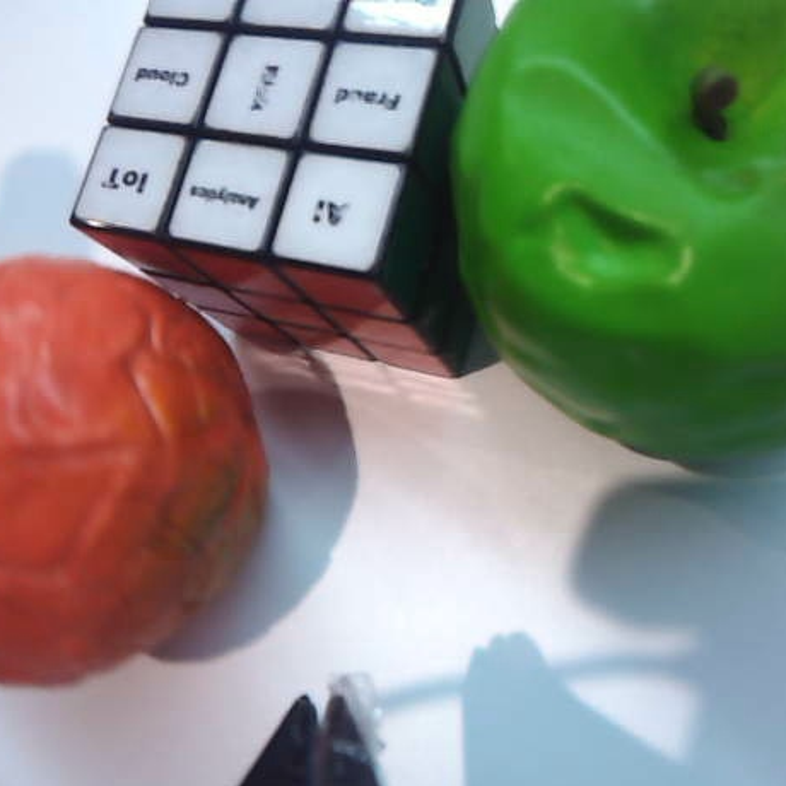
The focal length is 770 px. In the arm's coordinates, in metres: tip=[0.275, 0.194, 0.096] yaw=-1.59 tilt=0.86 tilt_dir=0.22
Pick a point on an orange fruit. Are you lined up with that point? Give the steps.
Orange fruit: pixel (55, 462)
Going straight down, the gripper lands at: (442, 679)
Error right in the picture ≈ -0.043 m
Error up in the picture ≈ 0.032 m
Picture right, in the arm's axes = (cos(yaw), sin(yaw)) = (cos(-1.59), sin(-1.59)) = (-0.019, -1.000)
Picture up, in the arm's axes = (-sin(yaw), cos(yaw)) = (1.000, -0.019)
Move = error right × picture right + error up × picture up = -0.043 × (-0.019, -1.000) + 0.032 × (1.000, -0.019) = (0.033, 0.042) m
Target = tip + move = (0.275, 0.194) + (0.033, 0.042) = (0.308, 0.236) m
Length of the move = √(0.033² + 0.042²) = 0.053 m
Lined up (within 0.02 m)? 0.053 ≥ 0.02, so no
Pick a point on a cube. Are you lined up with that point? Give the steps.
Cube: pixel (269, 175)
Going straight down, the gripper lands at: (442, 679)
Error right in the picture ≈ -0.012 m
Error up in the picture ≈ 0.077 m
Picture right, in the arm's axes = (cos(yaw), sin(yaw)) = (cos(-1.59), sin(-1.59)) = (-0.019, -1.000)
Picture up, in the arm's axes = (-sin(yaw), cos(yaw)) = (1.000, -0.019)
Move = error right × picture right + error up × picture up = -0.012 × (-0.019, -1.000) + 0.077 × (1.000, -0.019) = (0.077, 0.011) m
Target = tip + move = (0.275, 0.194) + (0.077, 0.011) = (0.352, 0.205) m
Length of the move = √(0.077² + 0.011²) = 0.078 m
Lined up (within 0.02 m)? 0.078 ≥ 0.02, so no
